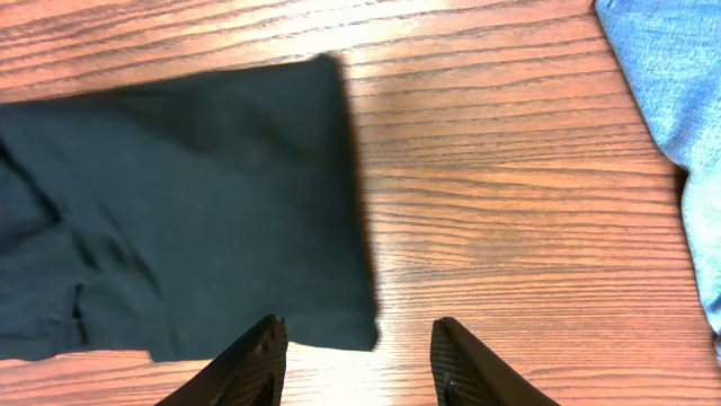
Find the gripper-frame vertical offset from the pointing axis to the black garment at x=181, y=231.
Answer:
Shift 2.1 inches down.
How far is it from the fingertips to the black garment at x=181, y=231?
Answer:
The gap is 7.9 inches.
